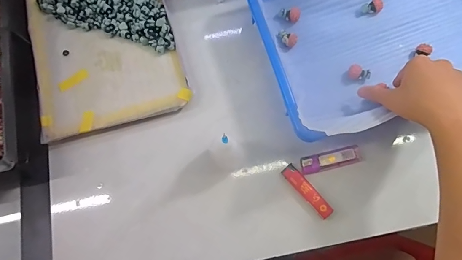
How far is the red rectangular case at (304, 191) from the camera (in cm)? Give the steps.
Edges: (285, 167), (329, 215)
Physical span ~ 8.4 cm
Span in pixels = sqrt((329 - 285)**2 + (215 - 167)**2) = 65 px
Focal length ~ 310 px
Depth = focal length * physical span / span in pixels = 310 * 8.4 / 65 = 40.1 cm
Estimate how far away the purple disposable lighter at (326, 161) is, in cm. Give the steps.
Edges: (301, 167), (358, 153)
Physical span ~ 7.8 cm
Span in pixels = sqrt((358 - 301)**2 + (167 - 153)**2) = 59 px
Depth = focal length * physical span / span in pixels = 310 * 7.8 / 59 = 41.0 cm
